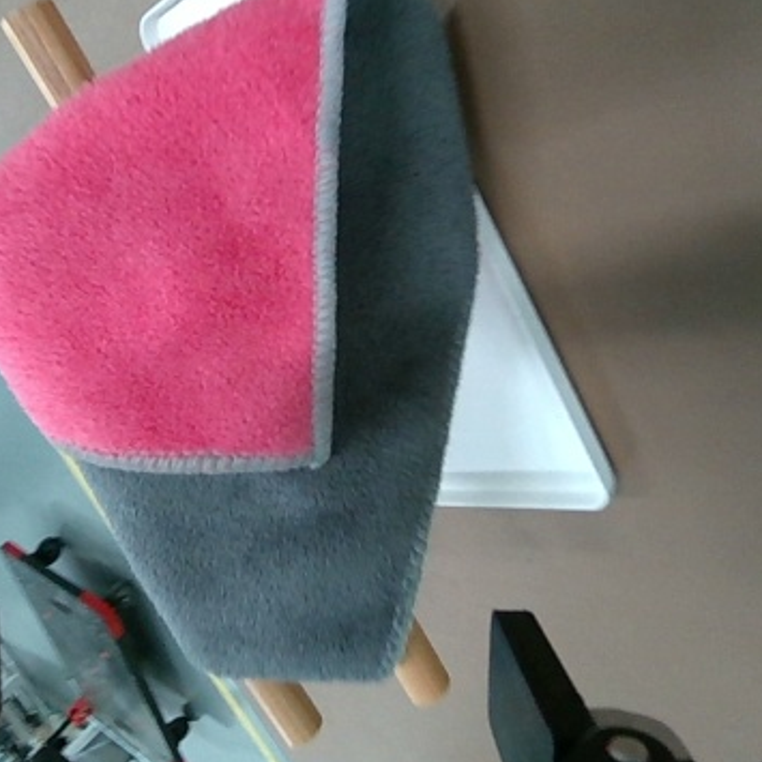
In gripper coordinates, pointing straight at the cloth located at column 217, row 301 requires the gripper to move up.
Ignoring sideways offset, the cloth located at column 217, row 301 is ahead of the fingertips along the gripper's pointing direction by 6.3cm.
